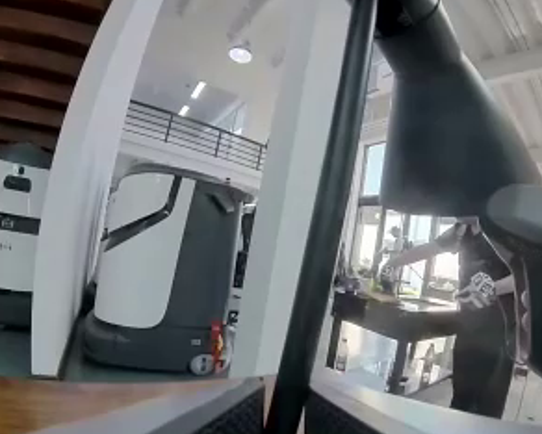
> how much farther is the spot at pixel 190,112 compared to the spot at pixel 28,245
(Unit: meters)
5.93 m
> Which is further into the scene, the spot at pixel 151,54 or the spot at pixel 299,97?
the spot at pixel 151,54
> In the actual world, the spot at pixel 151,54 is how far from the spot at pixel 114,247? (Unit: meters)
6.49 m
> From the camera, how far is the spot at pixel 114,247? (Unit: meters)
1.25 m
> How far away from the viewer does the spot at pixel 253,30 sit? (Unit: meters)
6.05 m
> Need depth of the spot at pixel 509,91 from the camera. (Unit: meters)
2.16 m
